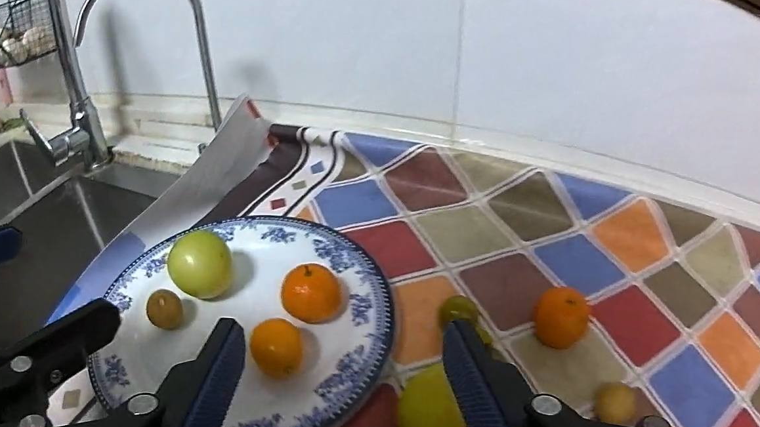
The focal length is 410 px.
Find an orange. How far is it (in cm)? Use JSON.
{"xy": [310, 292], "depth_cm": 25.6}
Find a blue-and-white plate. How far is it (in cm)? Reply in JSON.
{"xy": [274, 417], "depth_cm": 20.5}
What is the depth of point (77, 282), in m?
0.314
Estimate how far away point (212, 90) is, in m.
0.372
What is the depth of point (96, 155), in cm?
52.4
